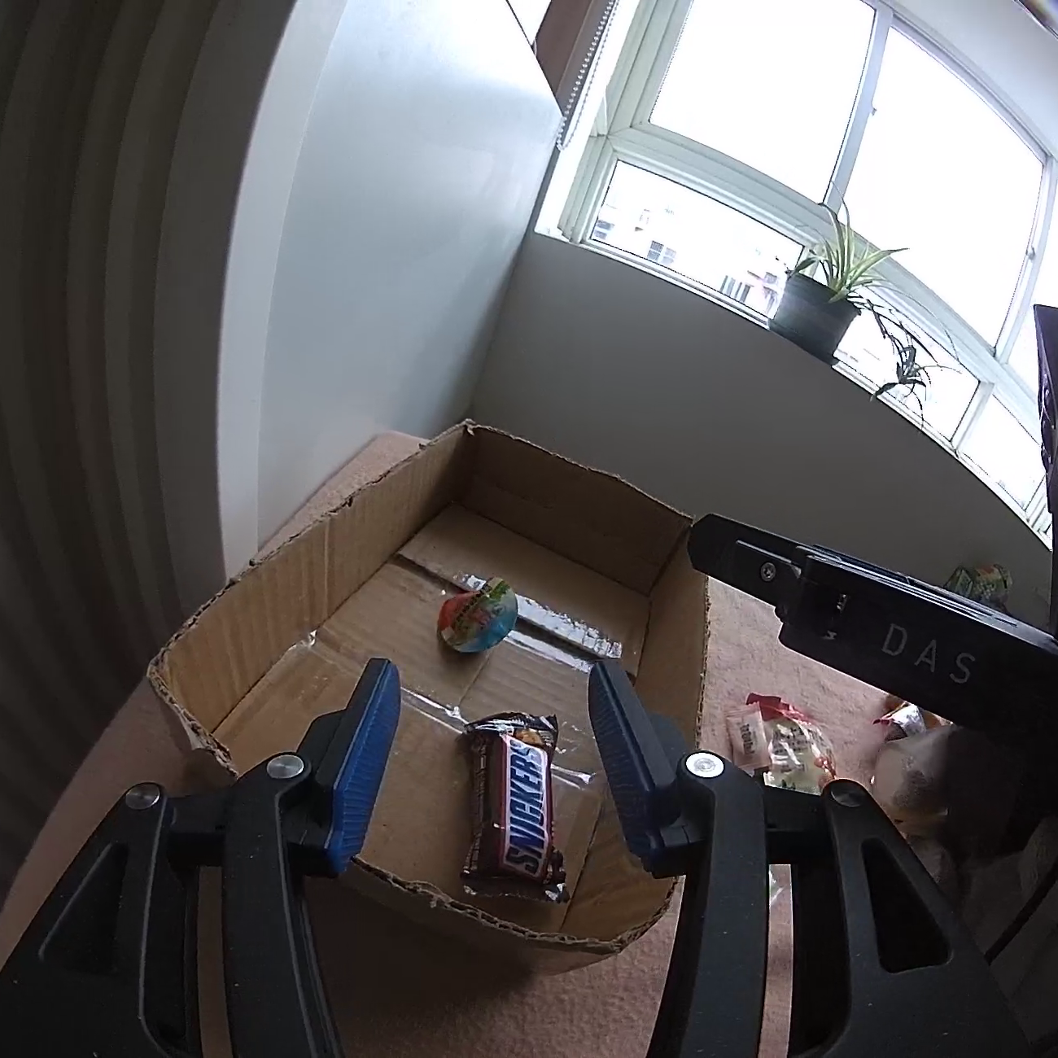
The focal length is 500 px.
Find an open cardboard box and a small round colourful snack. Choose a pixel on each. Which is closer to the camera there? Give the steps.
Open cardboard box: pixel (308, 562), depth ≈ 20.1 cm
Small round colourful snack: pixel (477, 619), depth ≈ 24.4 cm
Comparison: 20.1 < 24.4
Closer to the camera: open cardboard box
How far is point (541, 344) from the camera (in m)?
0.767
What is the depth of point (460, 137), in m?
0.292
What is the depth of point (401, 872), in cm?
14.9
